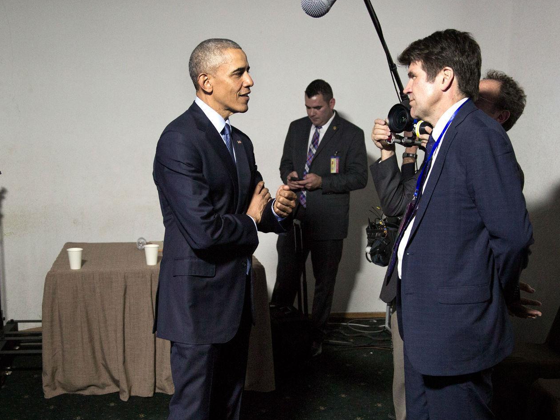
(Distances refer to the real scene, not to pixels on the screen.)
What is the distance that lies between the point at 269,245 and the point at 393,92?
1560 millimetres

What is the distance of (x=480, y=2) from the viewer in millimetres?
4872

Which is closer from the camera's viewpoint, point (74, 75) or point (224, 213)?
point (224, 213)

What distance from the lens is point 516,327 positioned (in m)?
4.19

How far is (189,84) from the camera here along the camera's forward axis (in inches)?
193

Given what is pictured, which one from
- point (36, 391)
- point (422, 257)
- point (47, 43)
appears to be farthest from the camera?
point (47, 43)

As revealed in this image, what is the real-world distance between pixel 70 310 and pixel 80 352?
247 mm

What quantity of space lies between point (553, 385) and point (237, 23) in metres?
3.49

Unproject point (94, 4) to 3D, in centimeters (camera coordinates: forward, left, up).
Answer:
(478, 129, 143)

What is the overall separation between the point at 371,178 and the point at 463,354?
3.56 m

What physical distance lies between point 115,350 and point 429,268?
89.2 inches

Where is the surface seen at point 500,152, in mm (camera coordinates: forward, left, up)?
(1676, -580, 153)

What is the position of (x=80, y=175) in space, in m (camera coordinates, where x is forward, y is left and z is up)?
(4.87, 1.43, 0.25)

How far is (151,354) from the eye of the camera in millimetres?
3532

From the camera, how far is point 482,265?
1.72 meters

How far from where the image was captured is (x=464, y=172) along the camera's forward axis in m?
1.72

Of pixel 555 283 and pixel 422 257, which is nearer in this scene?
pixel 422 257

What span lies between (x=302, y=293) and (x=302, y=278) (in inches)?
8.9

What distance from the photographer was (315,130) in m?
4.42

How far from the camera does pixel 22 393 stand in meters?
3.64

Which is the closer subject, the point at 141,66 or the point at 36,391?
the point at 36,391

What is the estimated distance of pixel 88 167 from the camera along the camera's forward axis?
487 centimetres

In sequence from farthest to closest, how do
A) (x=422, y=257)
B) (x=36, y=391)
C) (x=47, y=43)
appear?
(x=47, y=43), (x=36, y=391), (x=422, y=257)
